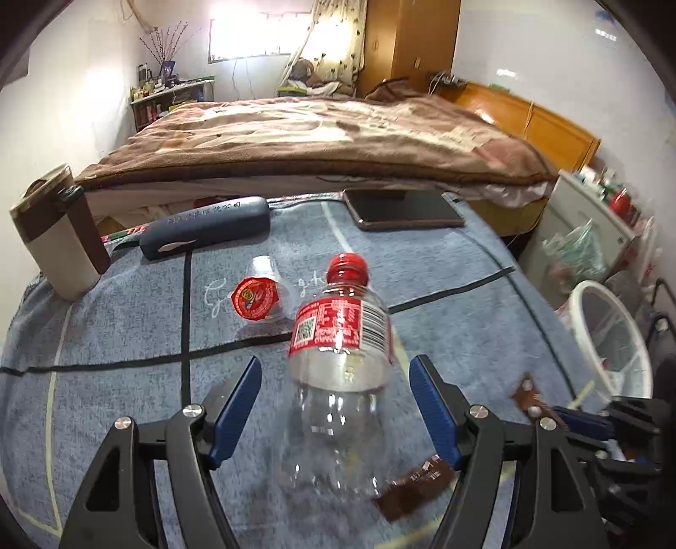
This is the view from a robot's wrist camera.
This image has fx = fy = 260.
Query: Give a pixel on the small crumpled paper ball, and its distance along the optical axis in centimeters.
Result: I can't answer that: there isn't a small crumpled paper ball in the photo.
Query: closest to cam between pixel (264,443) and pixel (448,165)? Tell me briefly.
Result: Pixel (264,443) is nearer the lens.
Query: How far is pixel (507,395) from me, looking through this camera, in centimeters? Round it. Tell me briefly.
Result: Depth: 16 cm.
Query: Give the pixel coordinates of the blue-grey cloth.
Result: (127,338)
